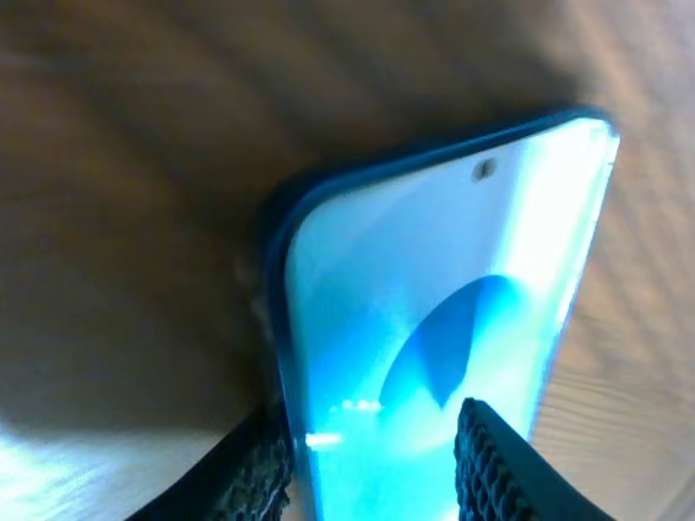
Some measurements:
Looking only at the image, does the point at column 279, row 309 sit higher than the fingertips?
yes
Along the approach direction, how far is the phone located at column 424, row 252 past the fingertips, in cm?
about 1.1 centimetres
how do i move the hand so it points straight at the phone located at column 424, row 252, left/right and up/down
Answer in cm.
1.1 centimetres right, 3.4 centimetres up
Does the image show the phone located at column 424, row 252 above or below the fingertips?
above
